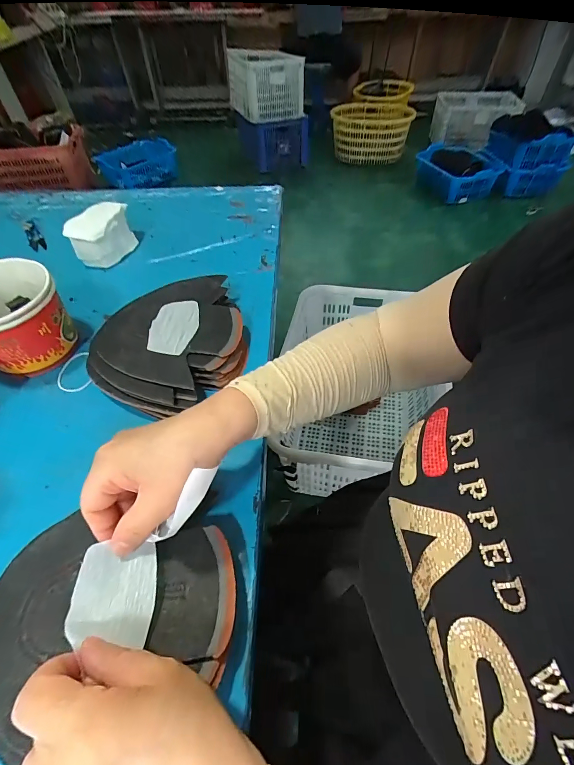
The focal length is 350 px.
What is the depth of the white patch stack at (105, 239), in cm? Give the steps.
Edges: (69, 242), (126, 207)
True size ≈ 10.5 cm
Size in pixels = sqrt((126 - 69)^2 + (242 - 207)^2) = 67 px
Depth = focal length * true size / size in pixels = 350 * 10.5 / 67 = 54.9 cm
